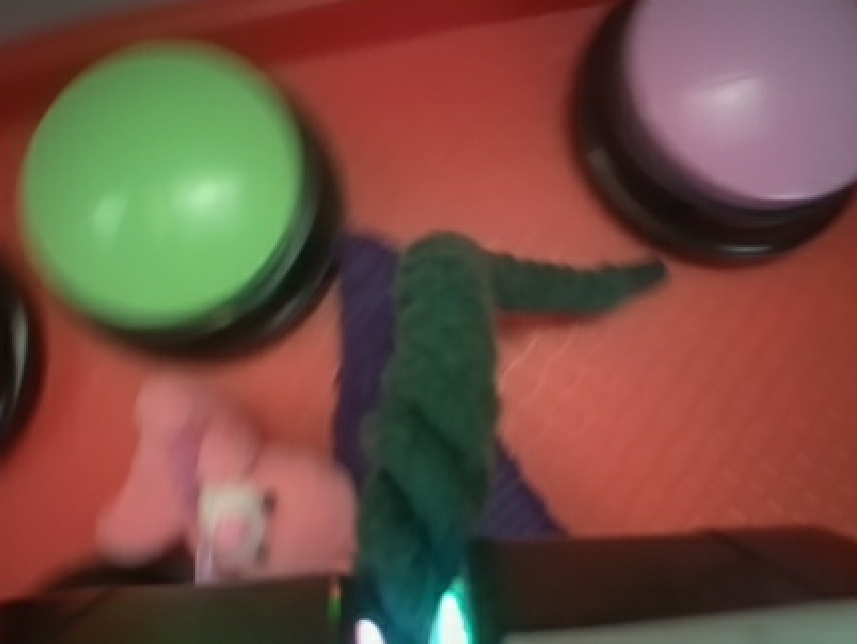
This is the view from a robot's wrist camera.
The span of the green button at (164, 160) from edge to edge is 0.071 metres.
The pink plush toy at (262, 509) has a depth from the camera of 0.151 metres.
